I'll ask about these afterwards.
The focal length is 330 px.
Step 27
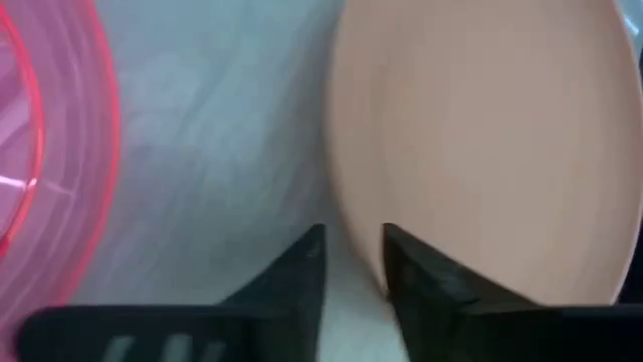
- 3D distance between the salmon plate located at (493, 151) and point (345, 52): 0.082 m.
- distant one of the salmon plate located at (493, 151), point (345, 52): The salmon plate located at (493, 151).
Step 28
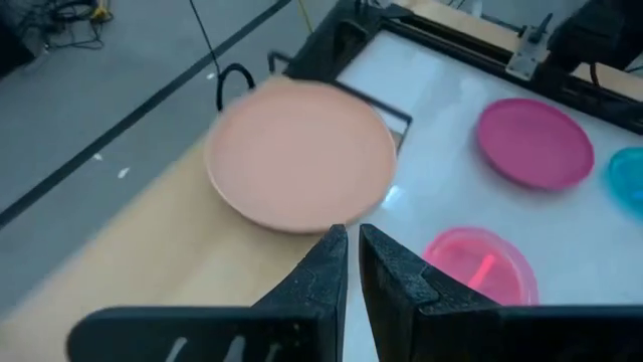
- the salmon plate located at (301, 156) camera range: 0.378 m.
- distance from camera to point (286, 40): 2.103 m.
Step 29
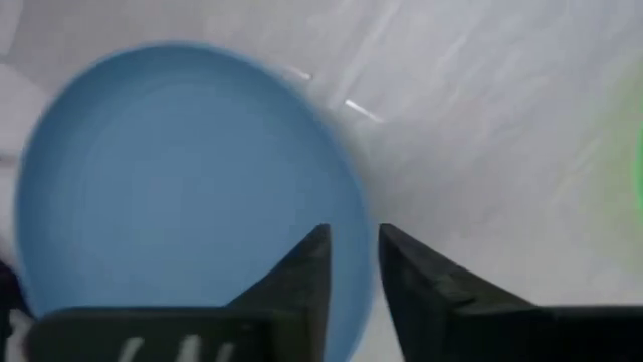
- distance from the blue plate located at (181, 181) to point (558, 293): 0.214 m.
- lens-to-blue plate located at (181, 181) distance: 0.184 m.
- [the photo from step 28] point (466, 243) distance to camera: 0.494 m.
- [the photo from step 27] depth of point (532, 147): 0.157 m.
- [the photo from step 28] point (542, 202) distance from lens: 0.536 m.
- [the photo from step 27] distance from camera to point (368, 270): 0.127 m.
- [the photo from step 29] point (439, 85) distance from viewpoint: 0.168 m.
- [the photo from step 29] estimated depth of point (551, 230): 0.168 m.
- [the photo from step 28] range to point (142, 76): 1.849 m.
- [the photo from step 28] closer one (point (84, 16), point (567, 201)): Point (567, 201).
